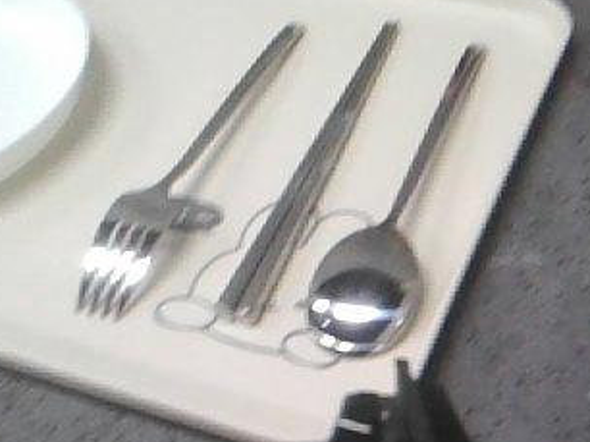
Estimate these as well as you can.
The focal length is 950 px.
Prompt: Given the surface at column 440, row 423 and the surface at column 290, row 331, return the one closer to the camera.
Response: The surface at column 440, row 423

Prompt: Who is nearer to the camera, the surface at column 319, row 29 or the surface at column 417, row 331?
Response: The surface at column 417, row 331

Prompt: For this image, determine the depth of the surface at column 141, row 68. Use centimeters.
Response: 43.4 cm

